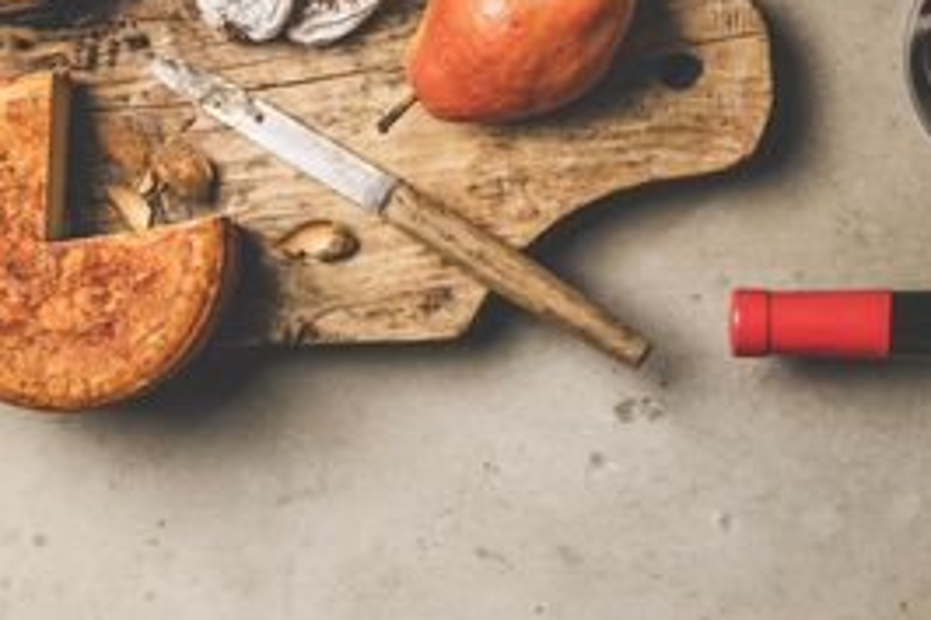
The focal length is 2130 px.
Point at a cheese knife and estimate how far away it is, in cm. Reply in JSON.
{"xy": [404, 208], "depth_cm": 72.8}
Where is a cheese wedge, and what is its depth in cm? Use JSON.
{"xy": [36, 274], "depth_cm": 71.1}
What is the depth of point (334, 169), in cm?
73.0
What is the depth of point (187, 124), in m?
0.74
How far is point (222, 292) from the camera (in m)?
0.72
